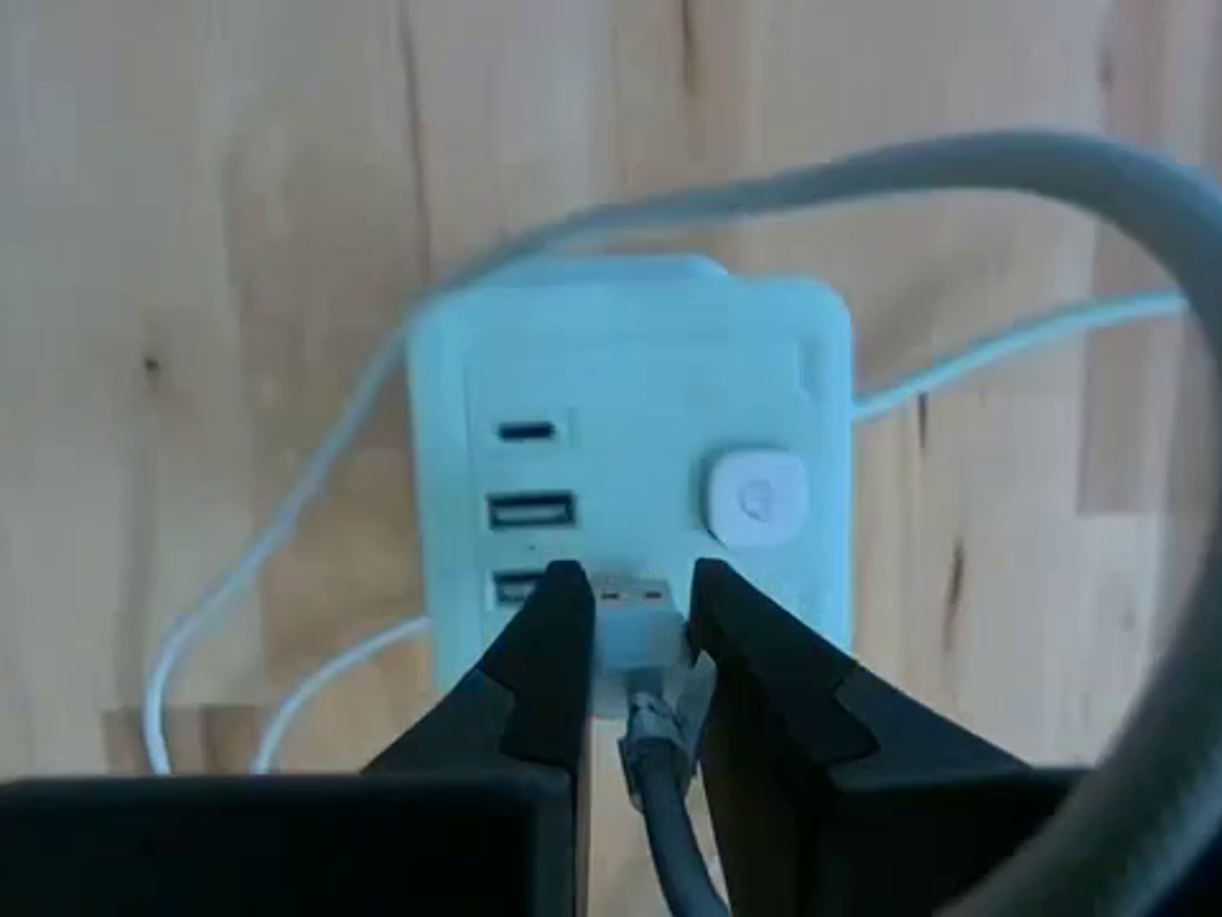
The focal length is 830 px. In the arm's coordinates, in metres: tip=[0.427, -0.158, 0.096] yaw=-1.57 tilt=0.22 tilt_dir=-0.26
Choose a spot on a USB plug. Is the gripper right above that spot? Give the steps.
USB plug: pixel (637, 604)
Where the gripper would land: (645, 600)
Error right in the image ≈ -0.001 m
Error up in the image ≈ 0.002 m
Image right, in the arm's axes = (cos(yaw), sin(yaw)) = (cos(-1.57), sin(-1.57)) = (0.001, -1.000)
Image up, in the arm's axes = (-sin(yaw), cos(yaw)) = (1.000, 0.001)
Move = error right × image right + error up × image up = -0.001 × (0.001, -1.000) + 0.002 × (1.000, 0.001) = (0.002, 0.001) m
New position = tip + move = (0.427, -0.158) + (0.002, 0.001) = (0.429, -0.157) m
Length of the move = √(0.002² + 0.001²) = 0.002 m
Lined up (within 0.02 m)? 0.002 < 0.02, so yes
